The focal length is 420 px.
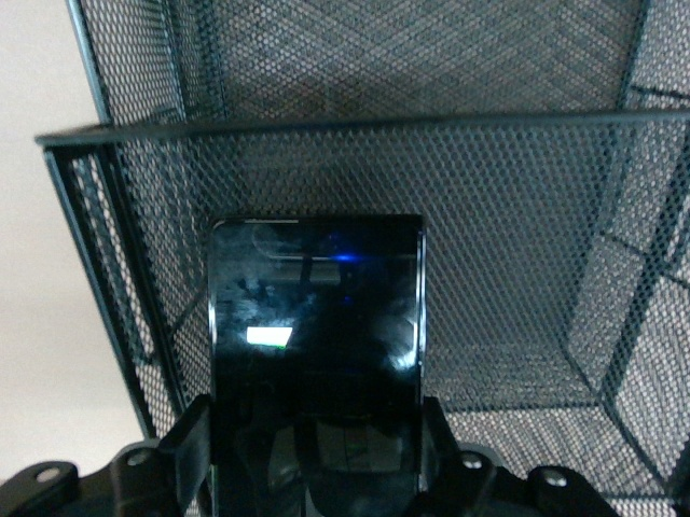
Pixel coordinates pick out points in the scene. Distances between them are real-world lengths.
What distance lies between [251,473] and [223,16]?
0.225 metres

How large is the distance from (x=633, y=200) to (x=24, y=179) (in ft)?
1.226

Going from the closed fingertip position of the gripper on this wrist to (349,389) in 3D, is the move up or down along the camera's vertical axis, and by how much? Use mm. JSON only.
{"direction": "up", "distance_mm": 18}

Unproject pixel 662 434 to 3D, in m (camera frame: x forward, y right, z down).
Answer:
(0.220, 0.168, 0.093)

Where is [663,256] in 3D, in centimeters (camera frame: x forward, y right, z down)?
(21.9, 16.8, -0.2)

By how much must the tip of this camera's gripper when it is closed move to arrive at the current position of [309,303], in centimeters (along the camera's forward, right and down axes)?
(-3.1, -0.1, -4.6)

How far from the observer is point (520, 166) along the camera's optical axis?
26.5cm

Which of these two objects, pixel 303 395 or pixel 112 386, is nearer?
pixel 303 395

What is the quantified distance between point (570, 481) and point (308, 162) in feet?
0.697

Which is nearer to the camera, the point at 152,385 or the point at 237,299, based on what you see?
the point at 237,299

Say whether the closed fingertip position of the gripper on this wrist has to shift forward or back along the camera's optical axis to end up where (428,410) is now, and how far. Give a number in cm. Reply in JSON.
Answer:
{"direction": "back", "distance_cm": 2.5}

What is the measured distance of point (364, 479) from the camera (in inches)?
5.28

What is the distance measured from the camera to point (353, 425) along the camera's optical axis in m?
0.134

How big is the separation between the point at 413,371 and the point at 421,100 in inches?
6.90

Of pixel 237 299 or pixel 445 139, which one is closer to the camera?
pixel 237 299

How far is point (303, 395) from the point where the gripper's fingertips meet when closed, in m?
0.034

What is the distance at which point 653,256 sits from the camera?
0.227 m

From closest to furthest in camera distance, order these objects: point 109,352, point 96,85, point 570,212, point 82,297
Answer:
1. point 96,85
2. point 570,212
3. point 82,297
4. point 109,352

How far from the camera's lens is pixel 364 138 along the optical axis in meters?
0.255

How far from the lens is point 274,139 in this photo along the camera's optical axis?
0.253 m

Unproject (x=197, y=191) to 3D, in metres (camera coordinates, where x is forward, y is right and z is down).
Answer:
(0.224, -0.081, -0.037)

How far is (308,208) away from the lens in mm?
274

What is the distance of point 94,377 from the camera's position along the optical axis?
0.330 meters

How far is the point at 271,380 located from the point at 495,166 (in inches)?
7.93

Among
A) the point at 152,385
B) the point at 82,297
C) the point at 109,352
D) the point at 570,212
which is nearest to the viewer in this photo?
the point at 152,385

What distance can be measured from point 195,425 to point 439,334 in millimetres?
221

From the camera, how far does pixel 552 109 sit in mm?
253
